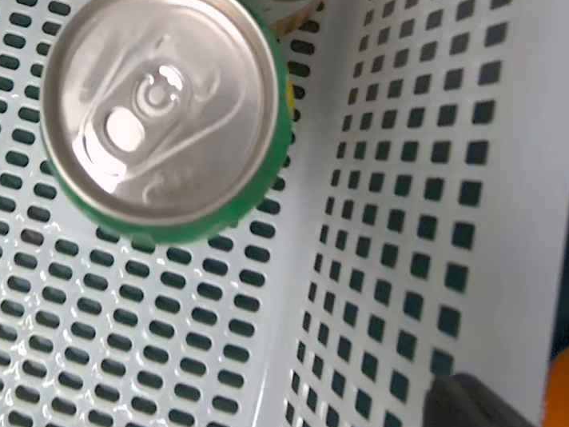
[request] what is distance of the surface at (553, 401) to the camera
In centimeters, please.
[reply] 25.1
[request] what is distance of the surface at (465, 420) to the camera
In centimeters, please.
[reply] 10.0
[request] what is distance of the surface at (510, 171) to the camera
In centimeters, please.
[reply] 15.3
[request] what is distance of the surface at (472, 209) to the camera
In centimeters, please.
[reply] 16.1
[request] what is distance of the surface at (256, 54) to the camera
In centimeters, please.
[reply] 12.2
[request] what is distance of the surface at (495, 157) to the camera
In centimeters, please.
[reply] 15.7
